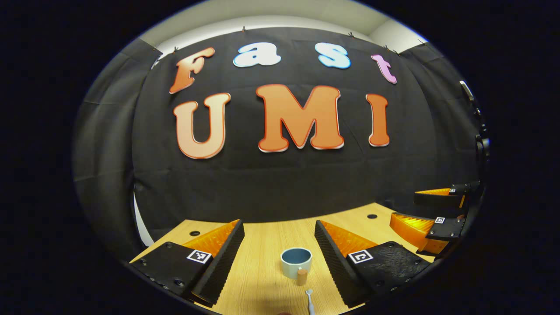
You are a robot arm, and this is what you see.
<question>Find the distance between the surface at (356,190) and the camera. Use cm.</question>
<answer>53 cm from the camera.</answer>
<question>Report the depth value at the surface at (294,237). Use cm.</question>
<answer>Its depth is about 44 cm.</answer>
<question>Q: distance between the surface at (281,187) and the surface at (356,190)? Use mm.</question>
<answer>It's about 330 mm.</answer>
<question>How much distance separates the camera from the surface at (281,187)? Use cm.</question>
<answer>I'd estimate 51 cm.</answer>
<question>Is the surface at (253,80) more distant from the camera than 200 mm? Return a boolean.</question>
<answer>True</answer>
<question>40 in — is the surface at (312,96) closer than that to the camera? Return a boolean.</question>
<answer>True</answer>
